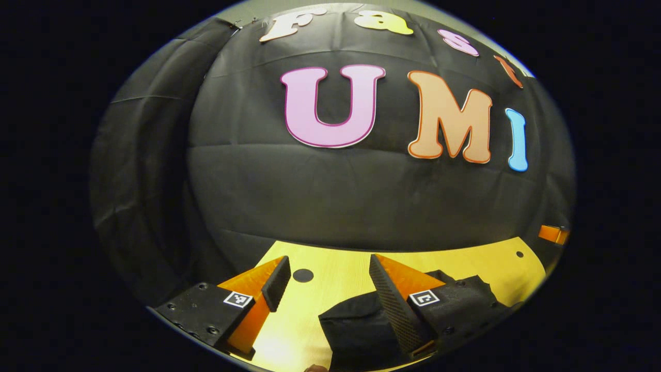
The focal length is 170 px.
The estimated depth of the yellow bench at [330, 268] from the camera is 38.1 centimeters.
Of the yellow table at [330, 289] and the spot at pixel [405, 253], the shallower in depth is the yellow table at [330, 289].
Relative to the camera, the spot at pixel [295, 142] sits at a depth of 40.9 centimeters.
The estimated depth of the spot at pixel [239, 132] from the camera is 42.1 centimeters.
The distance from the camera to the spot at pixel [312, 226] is 48.0 centimeters.
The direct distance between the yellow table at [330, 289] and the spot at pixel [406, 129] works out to 47.8 centimeters.
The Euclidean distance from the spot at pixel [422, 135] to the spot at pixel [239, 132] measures 52.1 centimeters.
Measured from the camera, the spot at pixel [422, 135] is 35.4 centimeters away.
